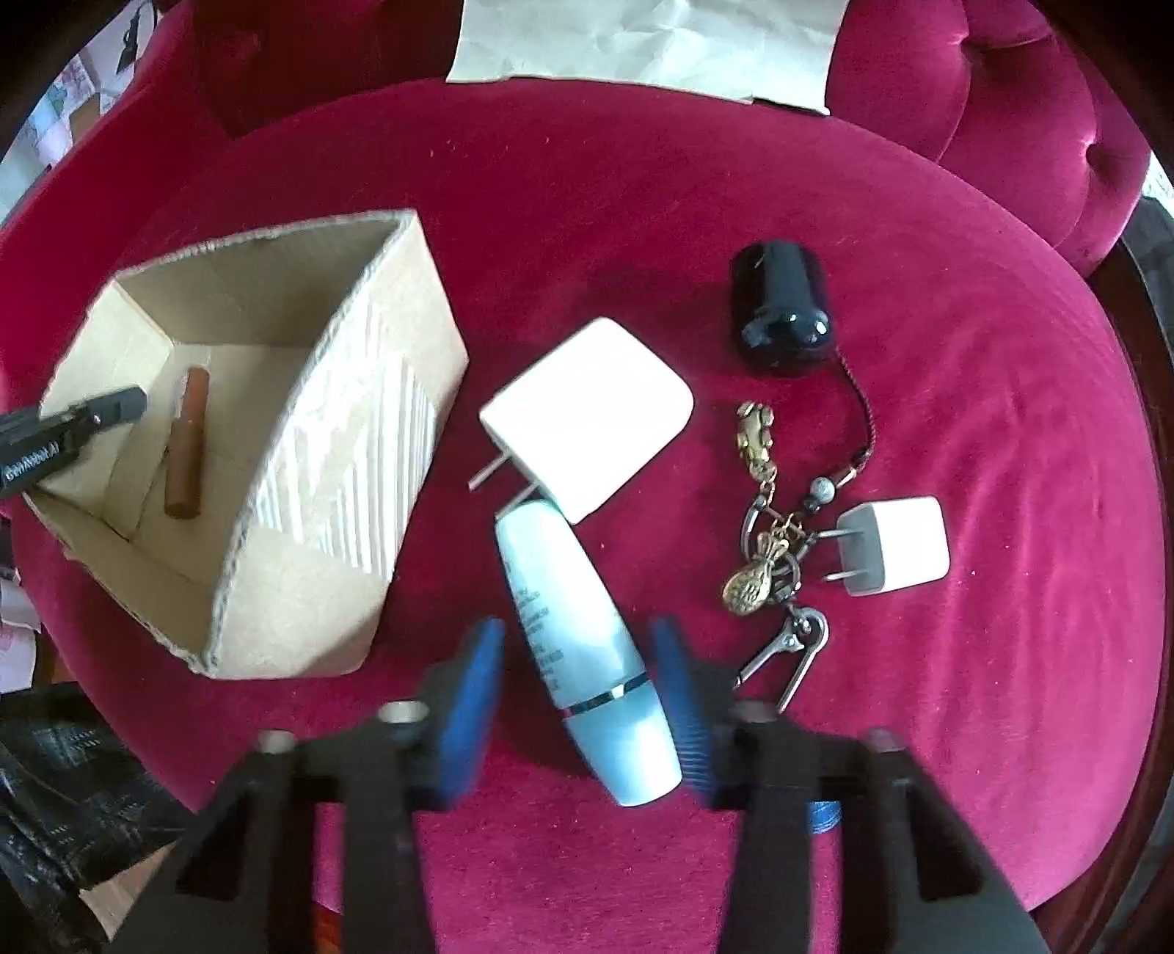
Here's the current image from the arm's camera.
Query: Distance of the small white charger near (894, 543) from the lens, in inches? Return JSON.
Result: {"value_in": 4.3}
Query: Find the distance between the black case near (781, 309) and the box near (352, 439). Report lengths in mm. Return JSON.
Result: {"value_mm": 128}
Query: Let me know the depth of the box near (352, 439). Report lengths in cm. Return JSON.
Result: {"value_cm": 9.3}
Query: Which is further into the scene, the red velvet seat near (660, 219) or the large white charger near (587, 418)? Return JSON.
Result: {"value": "red velvet seat"}
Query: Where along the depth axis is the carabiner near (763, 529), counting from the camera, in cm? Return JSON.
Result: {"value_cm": 13.3}
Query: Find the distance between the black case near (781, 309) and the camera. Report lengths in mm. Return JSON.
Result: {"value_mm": 122}
